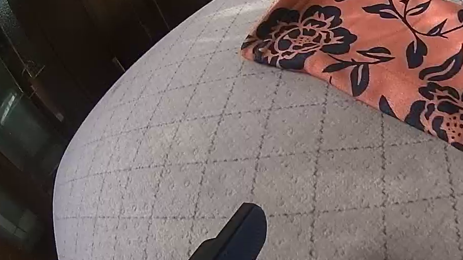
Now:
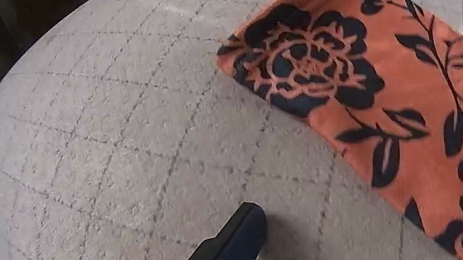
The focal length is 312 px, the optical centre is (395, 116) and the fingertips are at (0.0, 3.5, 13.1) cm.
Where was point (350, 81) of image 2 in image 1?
[331, 41]
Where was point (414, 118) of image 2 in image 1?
[381, 51]
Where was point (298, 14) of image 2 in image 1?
[290, 13]
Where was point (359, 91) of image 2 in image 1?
[338, 44]
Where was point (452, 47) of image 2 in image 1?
[408, 3]
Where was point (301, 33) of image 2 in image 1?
[294, 24]
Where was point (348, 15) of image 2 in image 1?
[326, 5]
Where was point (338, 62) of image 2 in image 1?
[323, 33]
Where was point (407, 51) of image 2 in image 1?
[373, 15]
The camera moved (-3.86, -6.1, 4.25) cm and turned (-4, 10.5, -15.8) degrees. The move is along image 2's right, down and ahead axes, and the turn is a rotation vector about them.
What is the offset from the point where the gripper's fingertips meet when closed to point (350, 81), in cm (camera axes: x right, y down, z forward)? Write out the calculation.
Match in image 1: (331, 41)
Lens distortion: small
With the camera's turn undone = (331, 41) rotated by (4, -10.5, 15.8) degrees = (295, -11)
Shift in y = -11 - 81 = -92 px
Pixels from centre = -11 - 116 = -127 px
Depth = (focal length · move down - pixels from centre · move ahead) / shift = (312 · (-6.1) - (-127) · 4.25) / (-92) = (-1903.2 - (-539.75)) / (-92) = -1363.45 / (-92) = 14.8 cm
Right of the camera = (x - centre x) · depth / focal length = (350 - 395) · 14.8 / 312 = -2.1 cm
Down from the camera = (y - centre y) · depth / focal length = (81 - 116) · 14.8 / 312 = -1.7 cm
Offset = (right, down, depth) - fingertips = (-2.1, -1.7, 14.8) - (0.0, 3.5, 13.1) = (-2.1, -5.2, 1.7) cm
Between the fingers? no
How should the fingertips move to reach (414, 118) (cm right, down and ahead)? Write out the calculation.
Match in image 1: (381, 51)
Lens distortion: small
With the camera's turn undone = (381, 51) rotated by (4, -10.5, 15.8) degrees = (345, 17)
Shift in y = 17 - 118 = -101 px
Pixels from centre = 17 - 116 = -99 px
Depth = (focal length · move down - pixels from centre · move ahead) / shift = (312 · (-6.1) - (-99) · 4.25) / (-101) = (-1903.2 - (-420.75)) / (-101) = -1482.45 / (-101) = 14.7 cm
Right of the camera = (x - centre x) · depth / focal length = (414 - 395) · 14.7 / 312 = 0.9 cm
Down from the camera = (y - centre y) · depth / focal length = (118 - 116) · 14.7 / 312 = 0.1 cm
Offset = (right, down, depth) - fingertips = (0.9, 0.1, 14.7) - (0.0, 3.5, 13.1) = (0.9, -3.4, 1.6) cm
Between the fingers? no
